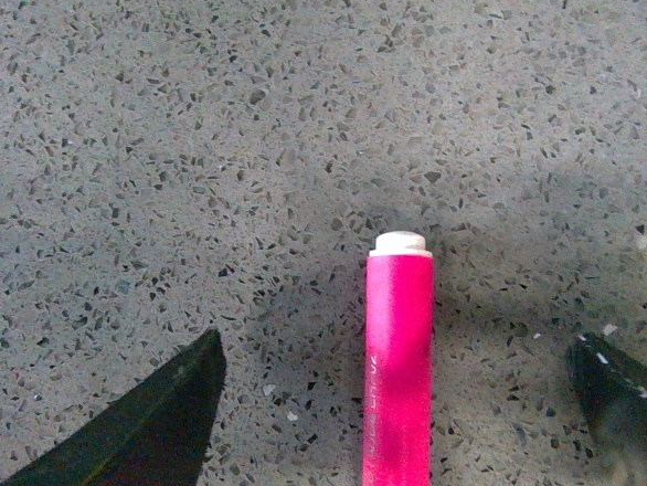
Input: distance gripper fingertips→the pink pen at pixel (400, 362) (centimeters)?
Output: 0.8 cm
